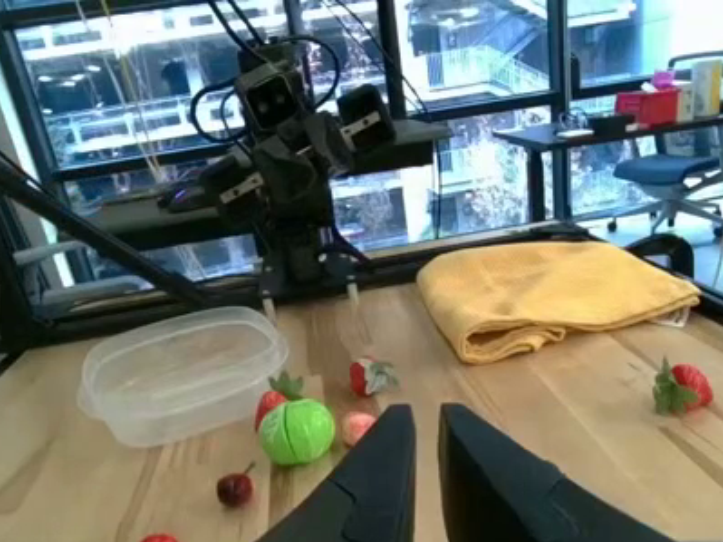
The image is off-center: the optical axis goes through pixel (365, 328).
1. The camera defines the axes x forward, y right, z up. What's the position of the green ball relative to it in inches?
15.8, -2.0, -2.6
